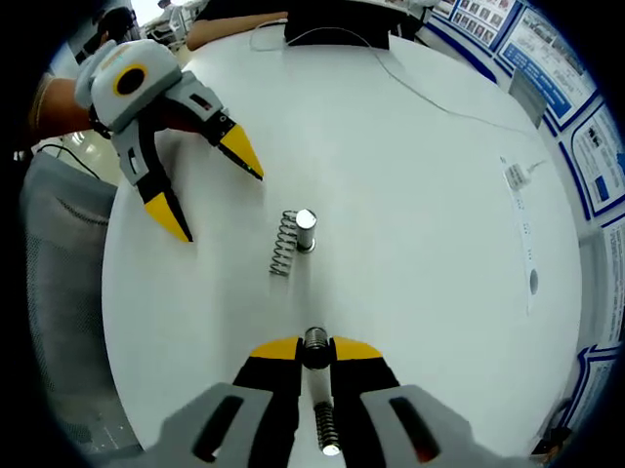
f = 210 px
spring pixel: (314, 337)
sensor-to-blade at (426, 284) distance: blade not visible
